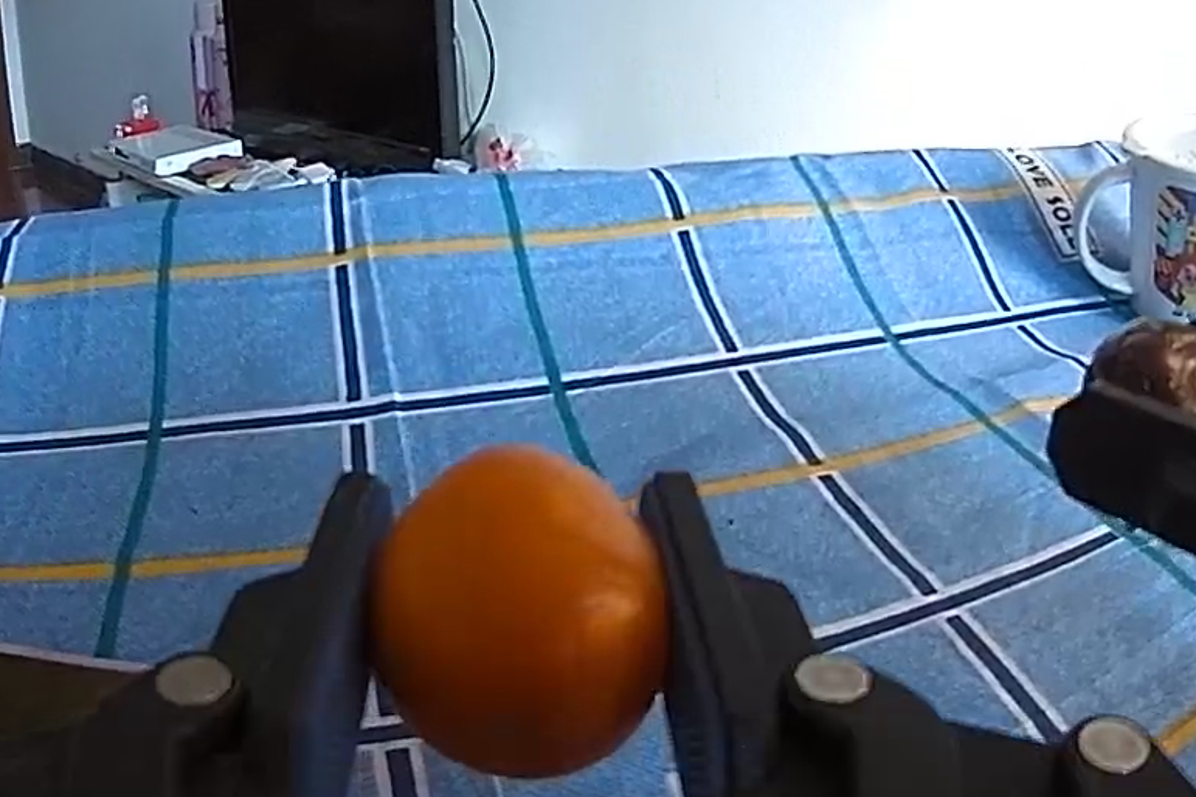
- Does the round orange fruit located at column 521, row 608 fit in 6cm of space side to side? (yes/no)
- yes
